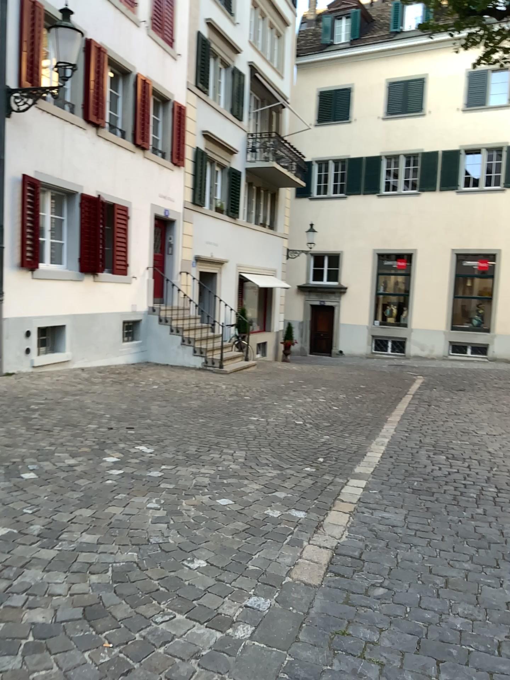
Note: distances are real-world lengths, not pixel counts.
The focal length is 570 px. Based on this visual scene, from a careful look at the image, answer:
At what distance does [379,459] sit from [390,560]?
6.10 feet

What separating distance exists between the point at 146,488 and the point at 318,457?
161 cm

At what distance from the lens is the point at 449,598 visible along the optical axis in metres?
2.49

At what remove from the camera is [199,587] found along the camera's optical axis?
2.44 metres

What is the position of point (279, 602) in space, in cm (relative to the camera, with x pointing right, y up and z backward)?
(10, -113, -238)

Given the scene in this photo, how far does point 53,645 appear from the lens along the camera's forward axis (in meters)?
1.99

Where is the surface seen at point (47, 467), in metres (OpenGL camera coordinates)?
(-1.41, -0.92, -3.88)

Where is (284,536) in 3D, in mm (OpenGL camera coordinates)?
(162, -1088, -3033)

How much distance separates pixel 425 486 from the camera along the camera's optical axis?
13.1 feet

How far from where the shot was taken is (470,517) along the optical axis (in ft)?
11.2

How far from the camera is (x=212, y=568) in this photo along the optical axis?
8.57 ft

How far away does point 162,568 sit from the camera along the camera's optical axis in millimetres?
2564

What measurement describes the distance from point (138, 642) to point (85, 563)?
625 mm

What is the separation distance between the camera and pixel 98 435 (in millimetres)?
4848

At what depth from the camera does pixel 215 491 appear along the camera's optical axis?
12.0 ft
